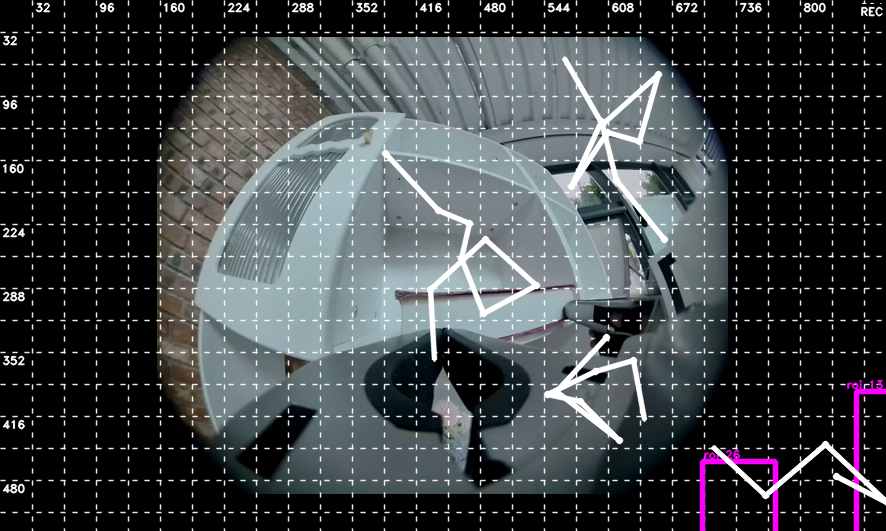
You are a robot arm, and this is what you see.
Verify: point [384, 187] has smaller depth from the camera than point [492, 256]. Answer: yes
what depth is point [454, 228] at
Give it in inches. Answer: Approximately 18.2 inches.
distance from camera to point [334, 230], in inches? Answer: Maybe 4.5 inches.
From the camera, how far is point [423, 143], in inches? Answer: 17.2 inches from the camera.
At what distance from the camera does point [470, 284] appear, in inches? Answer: I'd estimate 17.1 inches.
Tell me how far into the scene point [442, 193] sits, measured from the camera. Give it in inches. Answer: It's about 12.7 inches away.
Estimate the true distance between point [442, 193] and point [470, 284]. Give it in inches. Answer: Approximately 11.4 inches.
